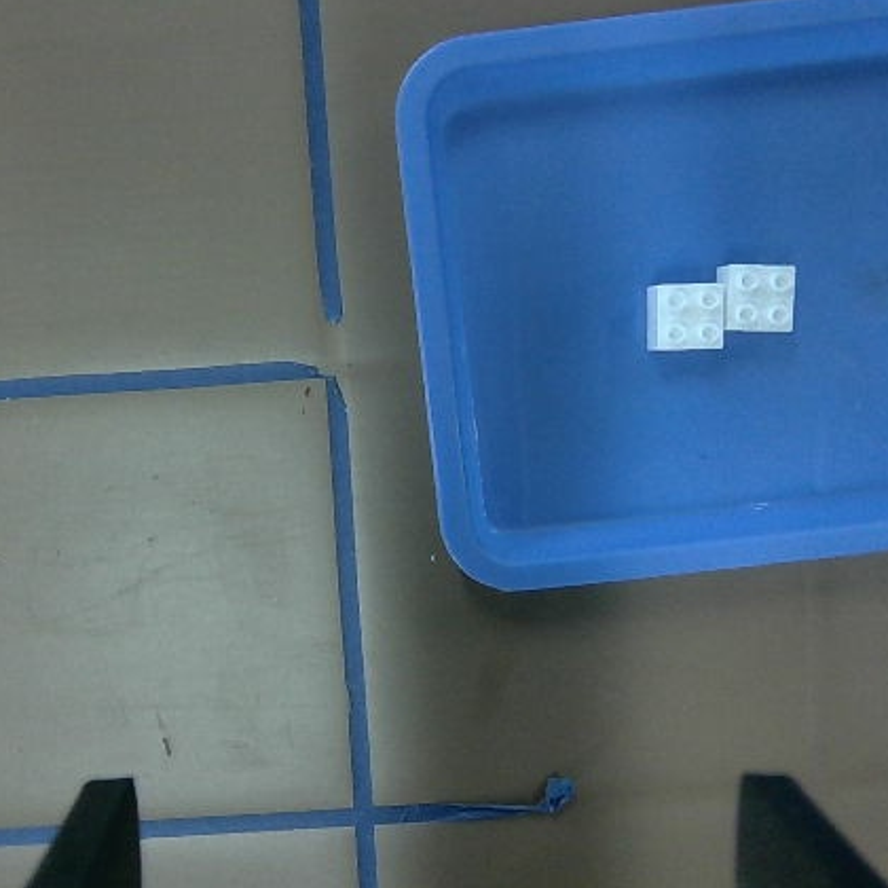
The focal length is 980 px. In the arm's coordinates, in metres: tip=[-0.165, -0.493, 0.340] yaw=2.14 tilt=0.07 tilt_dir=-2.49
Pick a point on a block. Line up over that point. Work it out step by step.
Block: pixel (683, 309)
Spot straight below the gripper: (401, 516)
Error right in the image ≈ 0.139 m
Error up in the image ≈ 0.102 m
Image right, in the arm's axes = (cos(yaw), sin(yaw)) = (cos(2.14), sin(2.14)) = (-0.539, 0.842)
Image up, in the arm's axes = (-sin(yaw), cos(yaw)) = (-0.842, -0.539)
Move = error right × image right + error up × image up = 0.139 × (-0.539, 0.842) + 0.102 × (-0.842, -0.539) = (-0.161, 0.062) m
New position = tip + move = (-0.165, -0.493) + (-0.161, 0.062) = (-0.326, -0.431) m
Length of the move = √((-0.161)² + 0.062²) = 0.173 m
Lined up before moving (within 0.02 m)? 0.173 ≥ 0.02, so no
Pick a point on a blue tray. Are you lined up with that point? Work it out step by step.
Blue tray: pixel (842, 136)
Spot straight below the gripper: (401, 516)
Error right in the image ≈ 0.223 m
Error up in the image ≈ 0.187 m
Image right, in the arm's axes = (cos(yaw), sin(yaw)) = (cos(2.14), sin(2.14)) = (-0.539, 0.842)
Image up, in the arm's axes = (-sin(yaw), cos(yaw)) = (-0.842, -0.539)
Move = error right × image right + error up × image up = 0.223 × (-0.539, 0.842) + 0.187 × (-0.842, -0.539) = (-0.278, 0.087) m
New position = tip + move = (-0.165, -0.493) + (-0.278, 0.087) = (-0.443, -0.406) m
Length of the move = √((-0.278)² + 0.087²) = 0.291 m
Lined up (within 0.02 m)? 0.291 ≥ 0.02, so no
